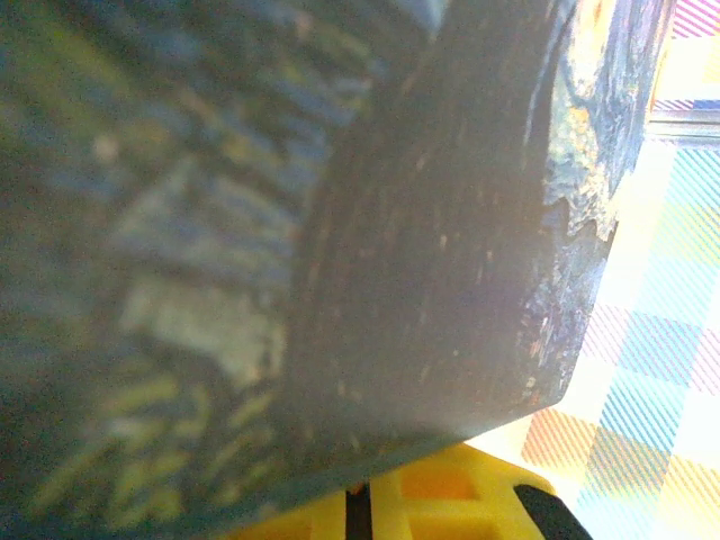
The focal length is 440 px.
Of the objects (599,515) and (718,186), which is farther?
(718,186)

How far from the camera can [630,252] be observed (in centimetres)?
66.8

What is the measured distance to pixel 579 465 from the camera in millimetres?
617

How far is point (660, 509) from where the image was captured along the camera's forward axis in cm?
56.3

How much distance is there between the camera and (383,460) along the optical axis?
6.4 cm

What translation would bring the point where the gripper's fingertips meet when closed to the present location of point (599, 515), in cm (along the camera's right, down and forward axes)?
(33.1, 29.5, 49.8)

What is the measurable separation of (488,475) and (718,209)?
766 mm

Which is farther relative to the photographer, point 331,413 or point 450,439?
point 450,439

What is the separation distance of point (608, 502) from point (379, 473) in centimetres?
68.5

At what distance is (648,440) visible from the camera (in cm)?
58.9

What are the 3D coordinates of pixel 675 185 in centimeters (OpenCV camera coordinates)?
(49.0, -13.2, 66.5)

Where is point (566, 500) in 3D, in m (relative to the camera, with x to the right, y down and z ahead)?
(0.298, 0.320, 0.613)

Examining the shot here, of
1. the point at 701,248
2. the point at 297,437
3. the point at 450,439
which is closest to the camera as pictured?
the point at 297,437

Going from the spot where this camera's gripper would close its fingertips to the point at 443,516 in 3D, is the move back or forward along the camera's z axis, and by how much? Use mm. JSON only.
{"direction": "back", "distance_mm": 35}

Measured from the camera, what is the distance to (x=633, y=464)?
23.18 inches

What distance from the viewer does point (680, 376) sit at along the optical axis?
594 mm

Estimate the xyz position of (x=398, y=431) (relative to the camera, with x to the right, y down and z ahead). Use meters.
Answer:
(0.007, 0.023, 0.064)

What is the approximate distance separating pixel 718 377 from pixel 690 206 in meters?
0.247

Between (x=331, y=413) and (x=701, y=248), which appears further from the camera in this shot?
(x=701, y=248)

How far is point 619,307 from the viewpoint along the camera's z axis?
2.143ft

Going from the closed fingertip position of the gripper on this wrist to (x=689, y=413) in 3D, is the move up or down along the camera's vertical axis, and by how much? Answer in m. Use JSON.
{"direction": "down", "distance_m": 0.152}

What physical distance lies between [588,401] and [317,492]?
2.279 feet

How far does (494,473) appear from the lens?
0.066m

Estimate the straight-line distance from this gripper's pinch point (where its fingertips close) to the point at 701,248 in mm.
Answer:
731

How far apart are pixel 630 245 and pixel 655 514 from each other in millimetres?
370

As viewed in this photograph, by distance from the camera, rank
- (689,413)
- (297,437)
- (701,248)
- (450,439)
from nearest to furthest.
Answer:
(297,437)
(450,439)
(689,413)
(701,248)
